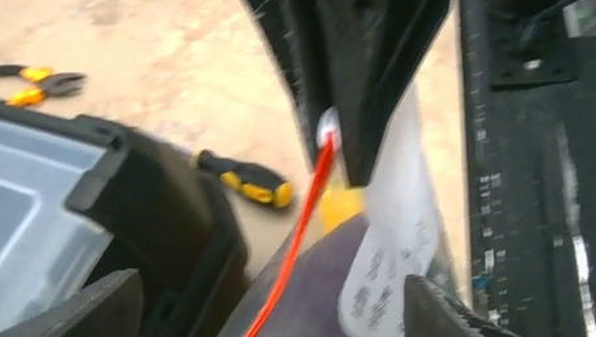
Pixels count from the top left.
<question>Please estimate how far the point at (535, 311) lies from the point at (282, 142). (Unit: cm) Use a full sentence.</question>
<answer>The real-world distance between the point at (535, 311) and the point at (282, 142) is approximately 25.3 cm.</answer>
<question>What's farther from the viewpoint: the point at (468, 318) or the point at (92, 120)? Use a full sentence.</question>
<answer>As for the point at (468, 318) and the point at (92, 120), the farther away is the point at (92, 120).</answer>
<question>Need depth of the point at (396, 233) from the camera. (Unit: cm) Use a full sentence.</question>
<answer>In camera coordinates, the point at (396, 233) has a depth of 23.1 cm.</answer>
<question>What's farther from the viewpoint: the point at (282, 142) or the point at (557, 160)? Use a full sentence.</question>
<answer>Between the point at (282, 142) and the point at (557, 160), the object deeper in the scene is the point at (282, 142).</answer>
<question>Tell me the distance from the viewpoint to the point at (420, 222). (Unit: cm) Use a full sentence.</question>
<answer>The distance from the camera to the point at (420, 222) is 24.7 cm.</answer>
<question>Estimate the camera's range to the point at (535, 311). (Unit: cm) Use a full sentence.</question>
<answer>Relative to the camera, the point at (535, 311) sits at a depth of 37.1 cm.</answer>
